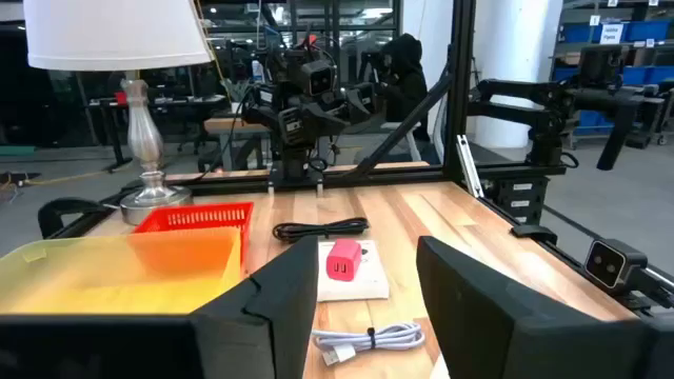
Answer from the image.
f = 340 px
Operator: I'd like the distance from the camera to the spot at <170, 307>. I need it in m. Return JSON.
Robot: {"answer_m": 0.388}
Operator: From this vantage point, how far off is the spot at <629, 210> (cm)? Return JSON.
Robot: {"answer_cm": 249.9}
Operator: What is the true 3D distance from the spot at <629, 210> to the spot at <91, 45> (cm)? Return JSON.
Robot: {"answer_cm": 323.3}
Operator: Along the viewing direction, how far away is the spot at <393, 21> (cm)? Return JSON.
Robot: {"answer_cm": 381.1}
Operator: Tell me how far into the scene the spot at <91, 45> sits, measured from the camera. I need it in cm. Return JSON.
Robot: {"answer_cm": 45.3}
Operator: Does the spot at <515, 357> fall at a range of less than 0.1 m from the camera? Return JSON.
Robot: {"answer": true}
